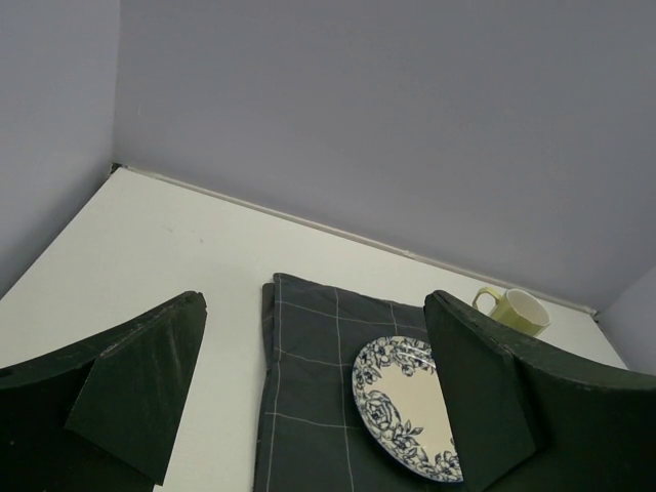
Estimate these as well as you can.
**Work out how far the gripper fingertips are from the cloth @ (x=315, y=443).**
roughly 36.9 cm

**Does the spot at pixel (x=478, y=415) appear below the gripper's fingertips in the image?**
yes

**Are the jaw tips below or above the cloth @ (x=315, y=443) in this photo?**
above

